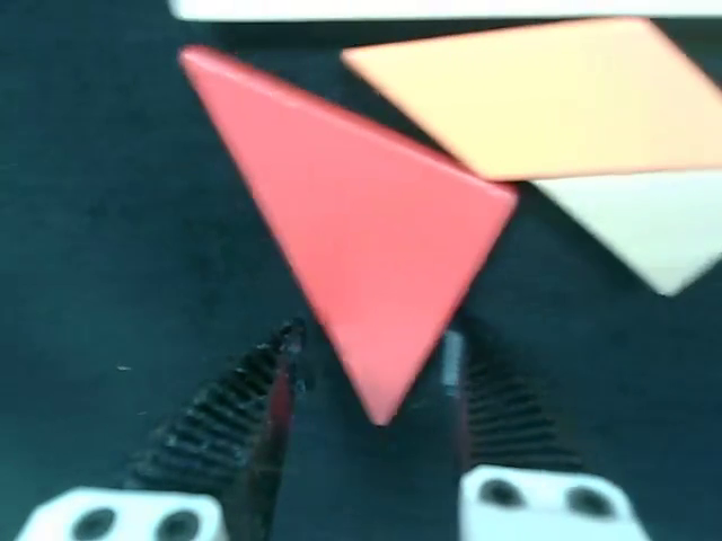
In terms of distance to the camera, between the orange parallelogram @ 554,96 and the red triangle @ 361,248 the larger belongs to the red triangle.
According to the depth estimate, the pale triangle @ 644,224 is 101mm from the camera.
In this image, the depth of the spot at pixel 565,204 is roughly 102mm.
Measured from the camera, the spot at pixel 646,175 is 96mm away.
